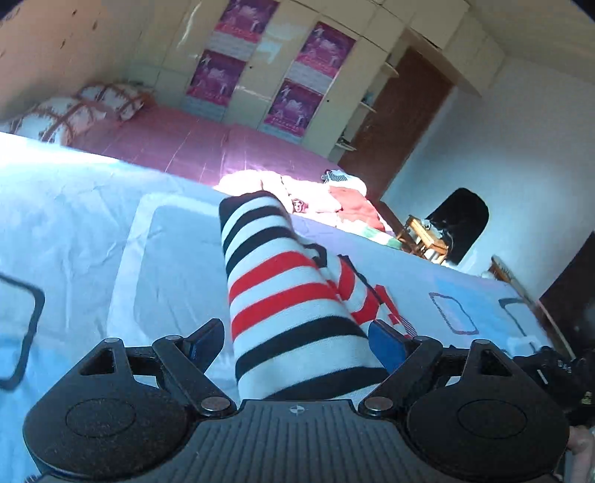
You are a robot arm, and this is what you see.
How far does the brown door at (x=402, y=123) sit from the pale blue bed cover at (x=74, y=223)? Around 3.48 m.
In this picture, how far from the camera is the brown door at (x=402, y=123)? I'd say 2.93 m.
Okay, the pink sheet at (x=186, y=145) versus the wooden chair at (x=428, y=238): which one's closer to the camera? Closer: the pink sheet
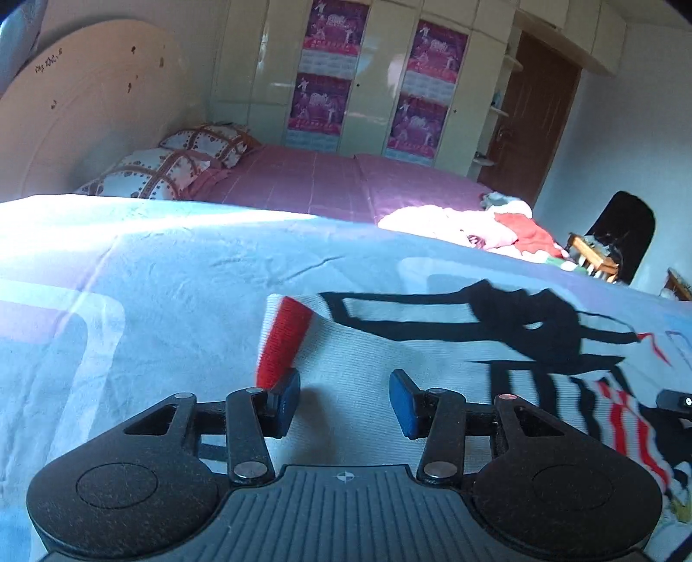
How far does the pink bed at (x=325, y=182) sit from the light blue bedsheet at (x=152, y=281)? Around 1.23 m.
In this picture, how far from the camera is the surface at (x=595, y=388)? I'd say 0.19 m.
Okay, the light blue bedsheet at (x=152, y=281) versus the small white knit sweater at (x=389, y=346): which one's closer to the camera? Closer: the small white knit sweater
